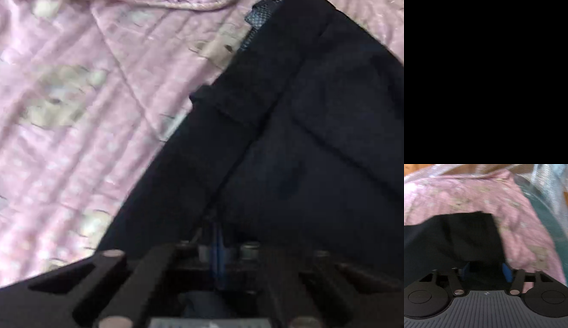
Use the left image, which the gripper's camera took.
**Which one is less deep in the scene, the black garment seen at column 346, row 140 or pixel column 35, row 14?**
It's the black garment seen at column 346, row 140.

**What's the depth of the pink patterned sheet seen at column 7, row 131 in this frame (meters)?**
0.194 meters or so.

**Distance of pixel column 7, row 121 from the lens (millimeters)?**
Pixel column 7, row 121 sits about 198 millimeters away.

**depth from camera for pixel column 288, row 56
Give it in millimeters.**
Somewhere near 226 millimeters.

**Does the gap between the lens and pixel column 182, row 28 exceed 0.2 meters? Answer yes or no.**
yes

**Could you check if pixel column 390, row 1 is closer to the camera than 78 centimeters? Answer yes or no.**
yes

